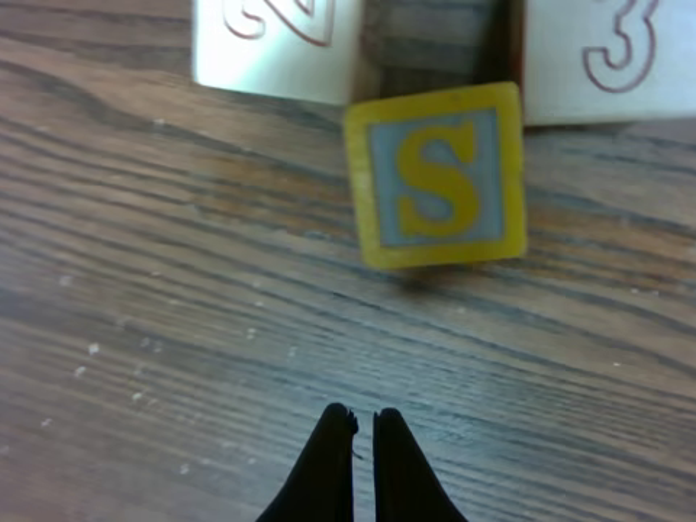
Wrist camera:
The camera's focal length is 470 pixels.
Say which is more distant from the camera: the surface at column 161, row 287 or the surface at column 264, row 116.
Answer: The surface at column 161, row 287
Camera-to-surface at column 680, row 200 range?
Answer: 4.0 in
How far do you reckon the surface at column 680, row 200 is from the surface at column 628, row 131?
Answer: 0.8 in
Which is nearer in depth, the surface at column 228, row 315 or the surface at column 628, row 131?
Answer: The surface at column 628, row 131
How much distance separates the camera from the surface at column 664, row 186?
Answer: 4.0 in
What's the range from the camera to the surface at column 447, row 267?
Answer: 4.6 in
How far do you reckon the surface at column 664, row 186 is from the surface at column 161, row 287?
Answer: 5.2 in
